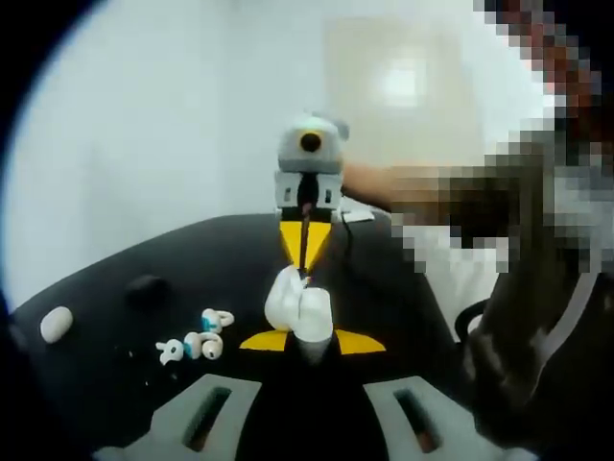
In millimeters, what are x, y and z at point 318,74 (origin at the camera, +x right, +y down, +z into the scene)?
(18, -567, 550)

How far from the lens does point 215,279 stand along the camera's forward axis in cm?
22.1

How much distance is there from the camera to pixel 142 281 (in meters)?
0.164

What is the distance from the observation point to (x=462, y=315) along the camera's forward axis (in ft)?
1.115

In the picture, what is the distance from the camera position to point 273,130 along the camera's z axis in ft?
2.127

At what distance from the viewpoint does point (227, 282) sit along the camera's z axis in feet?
0.704

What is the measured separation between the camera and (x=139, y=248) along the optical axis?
37.7 centimetres

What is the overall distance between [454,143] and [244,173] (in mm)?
779

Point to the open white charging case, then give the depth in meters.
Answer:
(299, 309), 0.104 meters

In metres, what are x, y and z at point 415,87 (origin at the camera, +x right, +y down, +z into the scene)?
(0.350, -0.508, 0.495)

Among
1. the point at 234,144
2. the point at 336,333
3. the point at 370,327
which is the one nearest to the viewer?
the point at 336,333

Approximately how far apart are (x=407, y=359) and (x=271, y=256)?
0.232 m

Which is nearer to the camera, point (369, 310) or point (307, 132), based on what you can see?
point (369, 310)

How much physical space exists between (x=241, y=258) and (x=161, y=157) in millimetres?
505

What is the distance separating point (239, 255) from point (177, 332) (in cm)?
18.3

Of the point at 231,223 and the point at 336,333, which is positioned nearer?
the point at 336,333

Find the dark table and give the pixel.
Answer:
(116, 384)

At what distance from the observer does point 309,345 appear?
0.093m

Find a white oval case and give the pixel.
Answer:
[57, 321]

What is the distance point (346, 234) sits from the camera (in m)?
0.389
